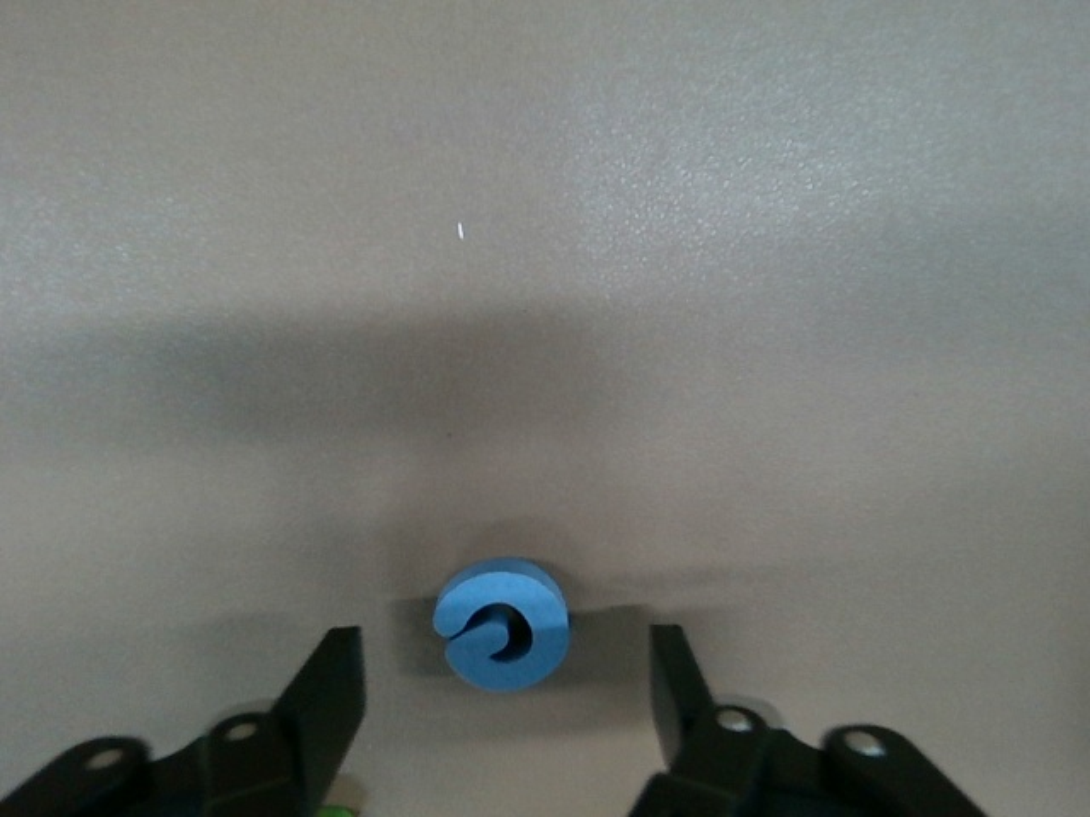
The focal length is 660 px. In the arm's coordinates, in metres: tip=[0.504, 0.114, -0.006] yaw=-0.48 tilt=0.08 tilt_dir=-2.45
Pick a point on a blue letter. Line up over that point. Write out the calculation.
Blue letter: pixel (499, 627)
Going straight down, the gripper lands at: (505, 651)
Gap right in the picture: about -0.001 m
Gap up in the picture: about 0.010 m
Picture right, in the arm's axes = (cos(yaw), sin(yaw)) = (cos(-0.48), sin(-0.48)) = (0.887, -0.462)
Picture up, in the arm's axes = (-sin(yaw), cos(yaw)) = (0.462, 0.887)
Move = gap right * picture right + gap up * picture up = -0.001 * (0.887, -0.462) + 0.010 * (0.462, 0.887) = (0.004, 0.009) m
Target = tip + move = (0.504, 0.114) + (0.004, 0.009) = (0.508, 0.123) m
Length of the move = sqrt(0.004^2 + 0.009^2) = 0.010 m
Lined up to begin with (within 0.02 m)? 0.010 < 0.02, so yes
